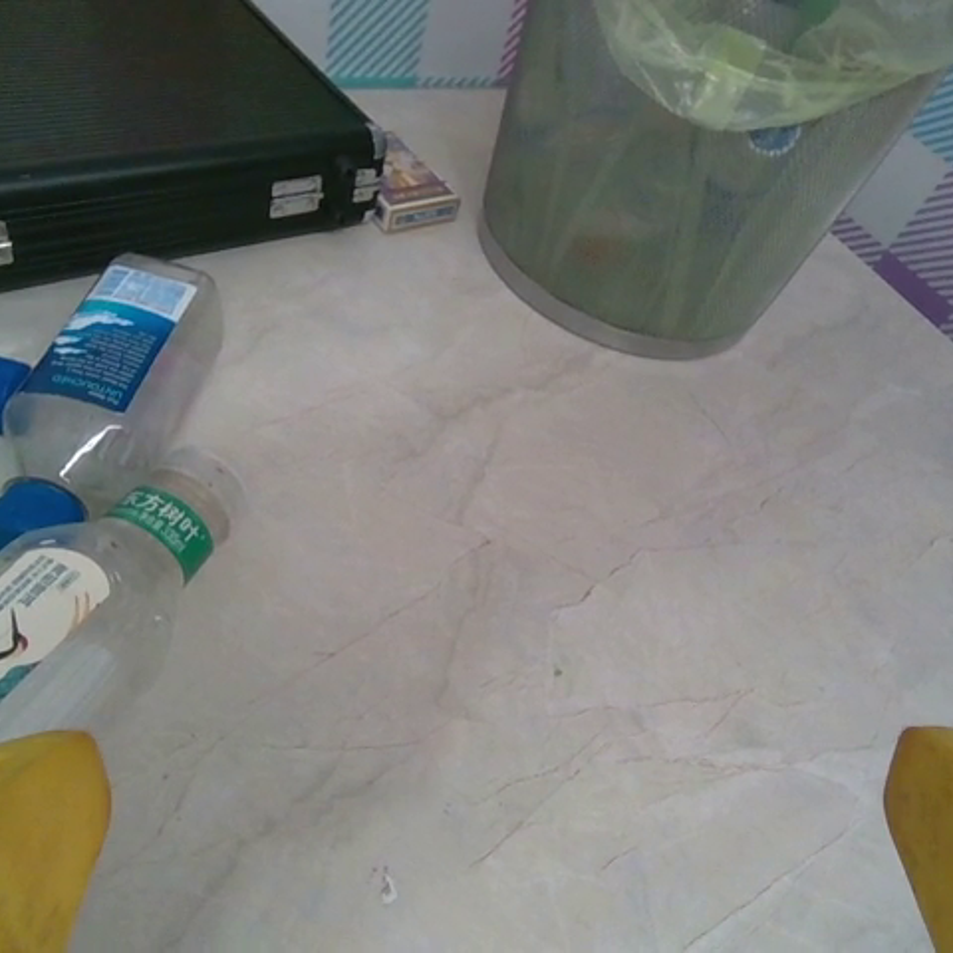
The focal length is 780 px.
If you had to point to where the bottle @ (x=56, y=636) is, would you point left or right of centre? left
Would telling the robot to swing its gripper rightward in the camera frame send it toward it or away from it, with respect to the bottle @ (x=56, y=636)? away from it
